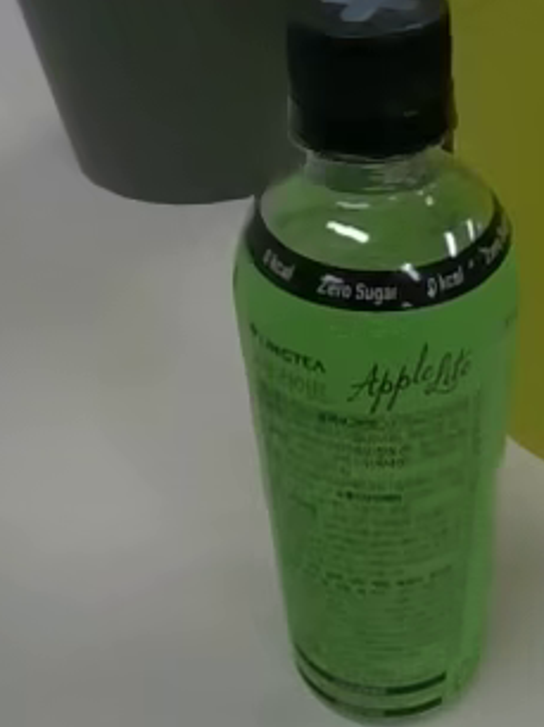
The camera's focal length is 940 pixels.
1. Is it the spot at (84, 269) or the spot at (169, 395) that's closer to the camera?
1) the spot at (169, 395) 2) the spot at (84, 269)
1
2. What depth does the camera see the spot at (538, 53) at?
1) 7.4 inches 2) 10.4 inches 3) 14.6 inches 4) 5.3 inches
2
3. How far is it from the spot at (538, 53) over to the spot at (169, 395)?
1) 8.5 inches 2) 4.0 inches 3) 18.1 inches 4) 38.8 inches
1
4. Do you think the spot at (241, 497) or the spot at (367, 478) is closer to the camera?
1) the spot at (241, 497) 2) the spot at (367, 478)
2
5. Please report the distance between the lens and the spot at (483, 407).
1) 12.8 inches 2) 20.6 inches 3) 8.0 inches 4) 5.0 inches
3
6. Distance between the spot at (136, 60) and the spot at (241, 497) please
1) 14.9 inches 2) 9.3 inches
2
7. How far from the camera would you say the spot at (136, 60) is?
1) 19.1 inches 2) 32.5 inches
1
